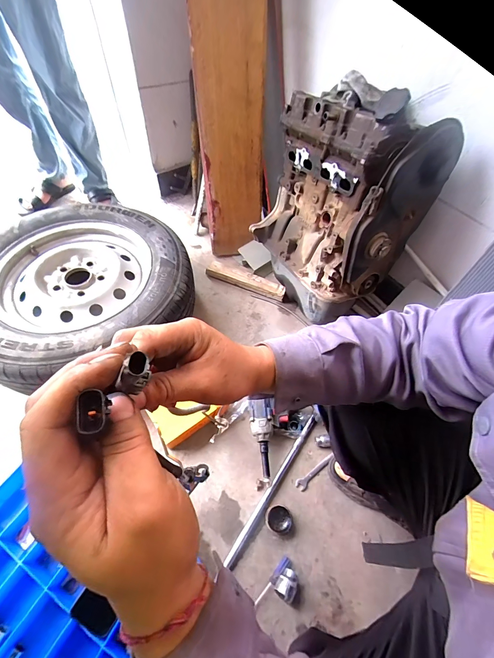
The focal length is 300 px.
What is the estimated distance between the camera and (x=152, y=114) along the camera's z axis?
1.133 metres

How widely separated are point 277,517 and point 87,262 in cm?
82.8

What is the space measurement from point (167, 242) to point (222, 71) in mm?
474

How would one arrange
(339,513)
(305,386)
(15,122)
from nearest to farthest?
(305,386) → (339,513) → (15,122)

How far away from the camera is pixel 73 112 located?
94.5cm

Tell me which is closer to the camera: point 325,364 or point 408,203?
point 325,364

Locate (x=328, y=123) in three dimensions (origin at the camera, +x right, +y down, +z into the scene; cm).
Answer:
(17.6, -44.6, 64.4)

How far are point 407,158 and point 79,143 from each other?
1053 mm

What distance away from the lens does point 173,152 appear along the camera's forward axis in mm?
1236

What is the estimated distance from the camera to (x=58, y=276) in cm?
82.3

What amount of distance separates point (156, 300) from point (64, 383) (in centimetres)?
62.4

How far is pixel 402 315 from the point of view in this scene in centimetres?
37.2

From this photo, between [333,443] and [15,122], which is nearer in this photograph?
[333,443]

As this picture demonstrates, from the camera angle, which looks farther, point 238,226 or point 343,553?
point 238,226

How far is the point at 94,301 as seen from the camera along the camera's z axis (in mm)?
792

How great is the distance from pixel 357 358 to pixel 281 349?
0.288 ft

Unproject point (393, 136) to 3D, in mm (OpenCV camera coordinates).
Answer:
(275, -360, 556)

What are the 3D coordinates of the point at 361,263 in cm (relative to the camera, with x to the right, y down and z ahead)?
(27.0, -15.3, 69.7)

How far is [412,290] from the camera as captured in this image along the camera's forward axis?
84.3cm

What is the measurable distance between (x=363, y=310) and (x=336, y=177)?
44.9cm

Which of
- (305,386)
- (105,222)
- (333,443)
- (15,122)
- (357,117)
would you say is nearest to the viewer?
(305,386)

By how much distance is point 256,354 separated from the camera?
28.3 cm

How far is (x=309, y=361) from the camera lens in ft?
0.993
